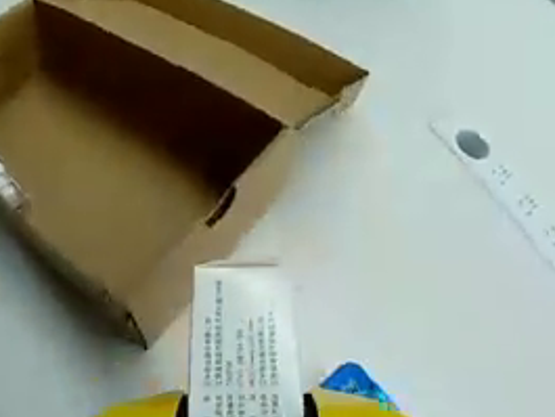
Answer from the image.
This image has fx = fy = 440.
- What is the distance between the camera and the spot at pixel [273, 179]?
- 30.5 cm
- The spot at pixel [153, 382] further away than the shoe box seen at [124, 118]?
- No
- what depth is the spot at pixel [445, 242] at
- 36.0 cm
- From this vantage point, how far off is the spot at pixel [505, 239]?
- 37.0 cm
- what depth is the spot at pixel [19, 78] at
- 37.9 cm
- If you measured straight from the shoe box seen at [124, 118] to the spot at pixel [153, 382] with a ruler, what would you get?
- 23.6 cm
